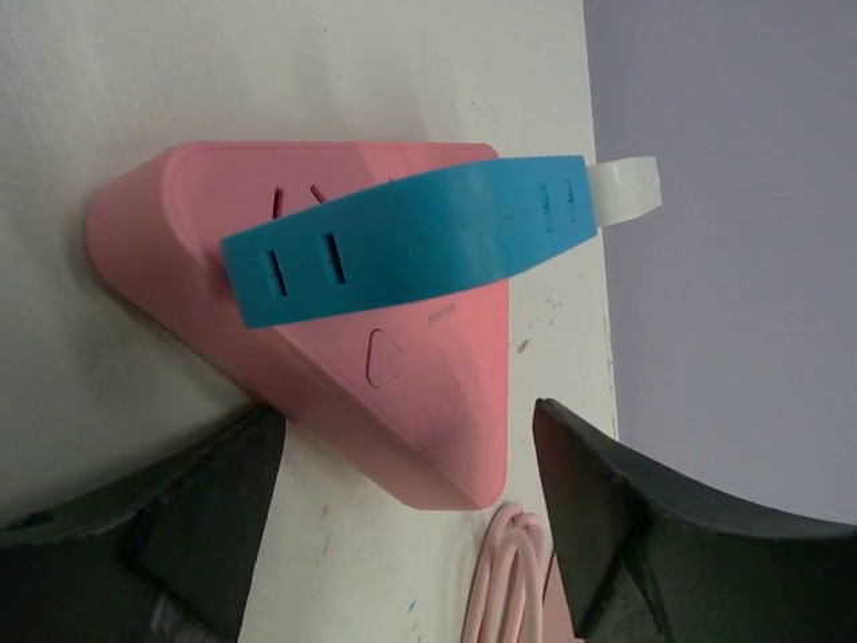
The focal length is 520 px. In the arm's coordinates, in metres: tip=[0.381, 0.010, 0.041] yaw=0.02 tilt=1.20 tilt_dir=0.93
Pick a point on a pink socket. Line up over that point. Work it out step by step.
Pink socket: at (403, 389)
Spot straight below the gripper: (408, 412)
Error right in the image ~ -0.015 m
Error up in the image ~ 0.009 m
Image right, in the arm's axes = (cos(yaw), sin(yaw)) = (cos(0.02), sin(0.02)) = (1.000, 0.020)
Image up, in the arm's axes = (-sin(yaw), cos(yaw)) = (-0.020, 1.000)
Move = error right * image right + error up * image up = -0.015 * (1.000, 0.020) + 0.009 * (-0.020, 1.000) = (-0.015, 0.009) m
New position = tip + move = (0.381, 0.010) + (-0.015, 0.009) = (0.366, 0.019) m
Length of the move = sqrt((-0.015)**2 + 0.009**2) = 0.017 m
Already lined up (within 0.02 m)? 0.017 < 0.02, so yes
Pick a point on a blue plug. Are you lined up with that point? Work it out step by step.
Blue plug: at (403, 248)
Spot straight below the gripper: (408, 412)
Error right in the image ~ -0.069 m
Error up in the image ~ 0.035 m
Image right, in the arm's axes = (cos(yaw), sin(yaw)) = (cos(0.02), sin(0.02)) = (1.000, 0.020)
Image up, in the arm's axes = (-sin(yaw), cos(yaw)) = (-0.020, 1.000)
Move = error right * image right + error up * image up = -0.069 * (1.000, 0.020) + 0.035 * (-0.020, 1.000) = (-0.070, 0.034) m
New position = tip + move = (0.381, 0.010) + (-0.070, 0.034) = (0.311, 0.044) m
Length of the move = sqrt((-0.070)**2 + 0.034**2) = 0.078 m
Lined up (within 0.02 m)? 0.078 >= 0.02, so no
